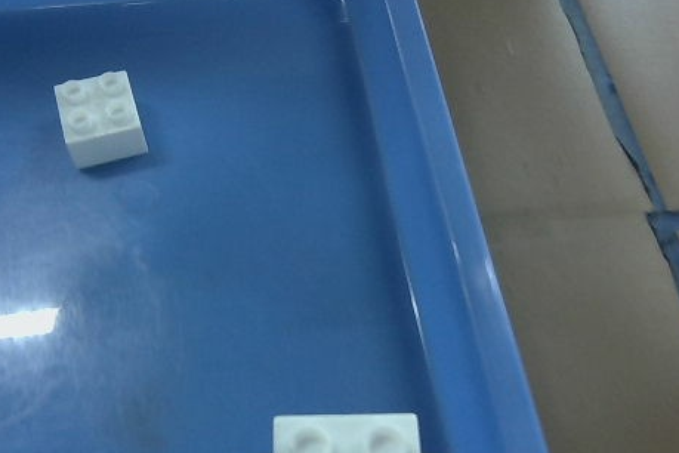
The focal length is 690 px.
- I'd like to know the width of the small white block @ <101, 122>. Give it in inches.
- My estimate is 1.2 inches.
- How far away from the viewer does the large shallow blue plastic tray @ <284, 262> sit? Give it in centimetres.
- Looks like 28.3 centimetres.
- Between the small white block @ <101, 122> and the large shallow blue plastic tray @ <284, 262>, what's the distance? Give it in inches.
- Close to 3.8 inches.
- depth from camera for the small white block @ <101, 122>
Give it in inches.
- I'd estimate 11.4 inches.
